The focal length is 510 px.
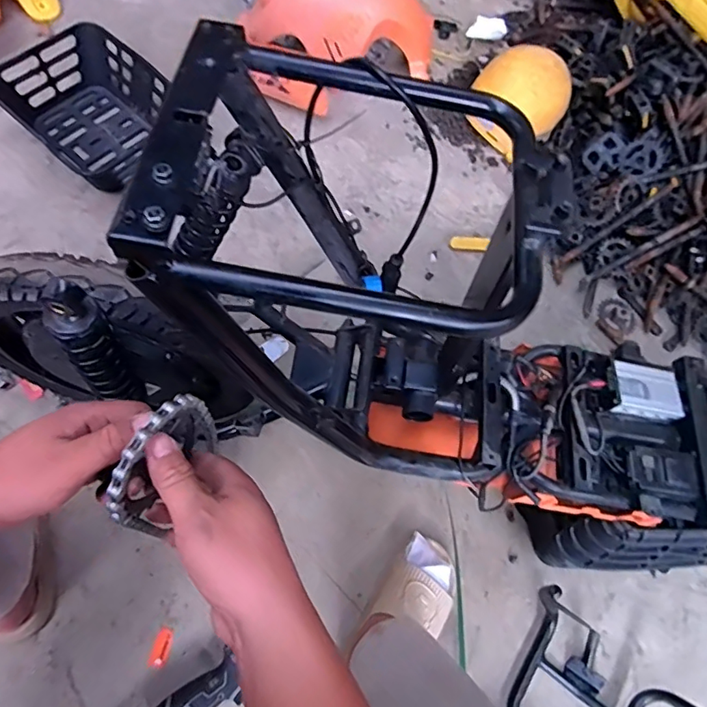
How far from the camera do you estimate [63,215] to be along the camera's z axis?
0.95 meters

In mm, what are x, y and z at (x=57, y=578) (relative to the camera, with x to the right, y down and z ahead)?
(-442, 336, 739)

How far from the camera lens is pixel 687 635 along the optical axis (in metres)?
0.88

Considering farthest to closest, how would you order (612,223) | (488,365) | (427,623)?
(612,223), (427,623), (488,365)

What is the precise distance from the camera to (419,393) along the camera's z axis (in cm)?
61.9

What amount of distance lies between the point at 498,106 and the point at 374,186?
2.450 feet

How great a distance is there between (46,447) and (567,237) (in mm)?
1038

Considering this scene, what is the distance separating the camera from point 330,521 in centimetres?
85.7

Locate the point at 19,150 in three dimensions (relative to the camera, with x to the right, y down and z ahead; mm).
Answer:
(-694, -420, 1043)

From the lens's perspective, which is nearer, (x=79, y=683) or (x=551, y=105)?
(x=79, y=683)

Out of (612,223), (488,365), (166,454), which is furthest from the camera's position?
(612,223)

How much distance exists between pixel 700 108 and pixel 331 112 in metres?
0.77

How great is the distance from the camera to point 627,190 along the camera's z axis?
1.10 meters

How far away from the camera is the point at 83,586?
0.75 metres

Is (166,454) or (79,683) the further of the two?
(79,683)

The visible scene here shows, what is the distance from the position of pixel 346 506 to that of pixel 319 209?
0.53 meters

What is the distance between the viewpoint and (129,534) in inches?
30.62

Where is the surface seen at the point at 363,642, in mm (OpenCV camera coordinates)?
(14, 402, 702)

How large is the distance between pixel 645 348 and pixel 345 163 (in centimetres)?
74.7

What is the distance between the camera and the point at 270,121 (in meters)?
0.44

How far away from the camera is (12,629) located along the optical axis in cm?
68.8

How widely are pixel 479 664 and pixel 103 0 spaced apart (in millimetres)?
1614

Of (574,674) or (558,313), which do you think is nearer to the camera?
(574,674)
